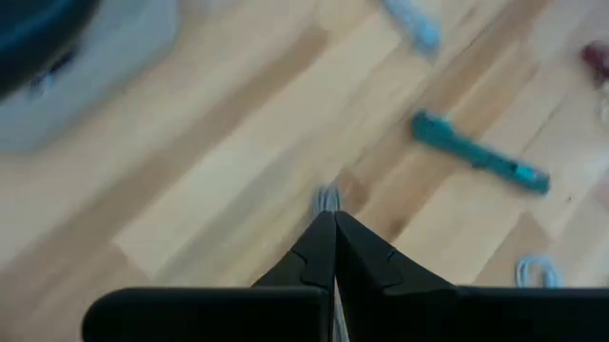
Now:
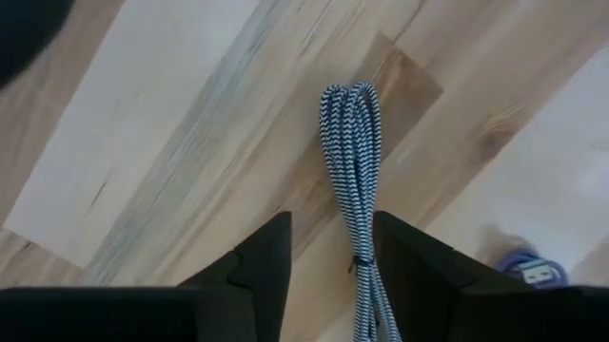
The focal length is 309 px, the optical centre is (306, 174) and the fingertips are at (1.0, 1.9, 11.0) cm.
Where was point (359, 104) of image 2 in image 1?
[333, 197]
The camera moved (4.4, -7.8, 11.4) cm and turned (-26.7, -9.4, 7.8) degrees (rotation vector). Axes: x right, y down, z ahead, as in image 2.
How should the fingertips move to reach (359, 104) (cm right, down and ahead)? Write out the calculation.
Match in image 1: (333, 197)
Lens distortion: small
With the camera's turn undone = (333, 197) rotated by (26.7, 9.4, -7.8) degrees = (383, 36)
Disparity in y = 36 - 104 = -68 px
Pixels from centre = 36 - 174 = -138 px
Depth = (focal length * move down - pixels from centre * move ahead) / disparity = (309 * (-7.8) - (-138) * 11.4) / (-68) = (-2410.2 - (-1573.2)) / (-68) = -837 / (-68) = 12.3 cm
Right of the camera = (x - centre x) * depth / focal length = (359 - 306) * 12.3 / 309 = 2.1 cm
Down from the camera = (y - centre y) * depth / focal length = (104 - 174) * 12.3 / 309 = -2.8 cm
From the fingertips = (right, down, depth) - fingertips = (2.1, -2.8, 12.3) - (1.0, 1.9, 11.0) = (1.1, -4.7, 1.3) cm
Would closing now pinch that exact spot? no
